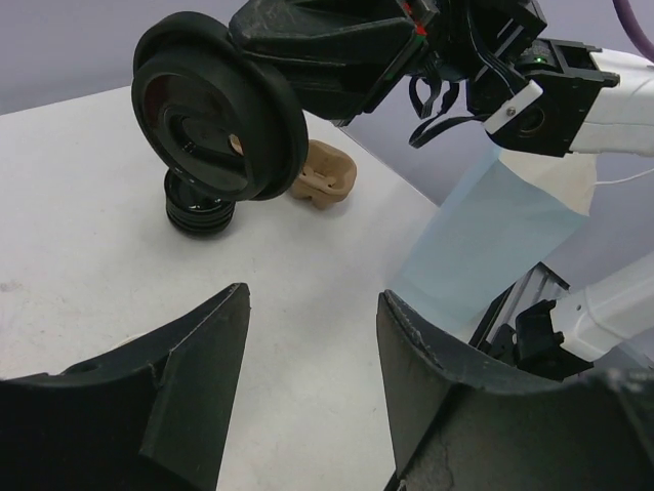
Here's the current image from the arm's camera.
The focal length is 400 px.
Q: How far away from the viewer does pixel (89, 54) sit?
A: ~63.2 cm
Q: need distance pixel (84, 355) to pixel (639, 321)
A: ~56.9 cm
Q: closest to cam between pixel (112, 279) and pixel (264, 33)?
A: pixel (264, 33)
